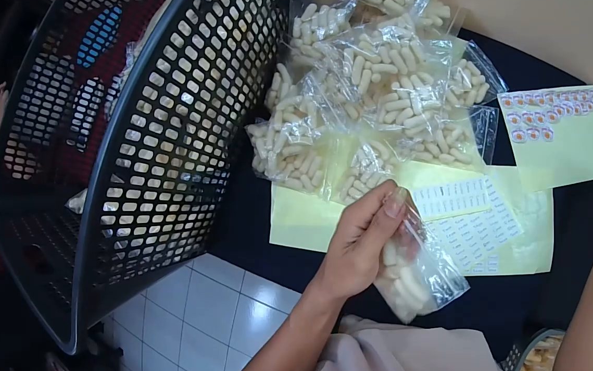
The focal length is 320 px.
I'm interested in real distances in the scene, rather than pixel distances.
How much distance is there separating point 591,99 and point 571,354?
42.4 cm

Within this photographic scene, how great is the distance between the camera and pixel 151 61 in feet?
0.77

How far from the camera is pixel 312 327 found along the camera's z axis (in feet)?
0.98

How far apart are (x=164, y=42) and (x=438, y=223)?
0.41 meters

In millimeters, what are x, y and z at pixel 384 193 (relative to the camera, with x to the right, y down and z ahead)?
(71, 7, 253)

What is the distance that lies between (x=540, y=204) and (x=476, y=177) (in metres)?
0.11

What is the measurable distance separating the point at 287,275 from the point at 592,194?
56.2cm

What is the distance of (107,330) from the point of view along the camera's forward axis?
6.182 feet

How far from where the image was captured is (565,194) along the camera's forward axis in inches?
14.83

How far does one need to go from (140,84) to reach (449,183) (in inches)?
16.10

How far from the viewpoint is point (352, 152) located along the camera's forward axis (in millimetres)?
461

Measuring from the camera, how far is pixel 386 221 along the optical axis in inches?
9.66

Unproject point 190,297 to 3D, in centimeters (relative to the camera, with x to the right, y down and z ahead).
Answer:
(-60.9, 56.7, 161.0)

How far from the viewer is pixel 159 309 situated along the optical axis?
5.603ft

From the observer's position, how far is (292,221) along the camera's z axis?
500 millimetres

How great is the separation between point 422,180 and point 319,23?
0.891 ft

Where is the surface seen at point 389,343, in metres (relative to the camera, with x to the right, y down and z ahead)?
(0.096, 0.173, 0.312)

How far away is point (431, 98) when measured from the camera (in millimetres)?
385
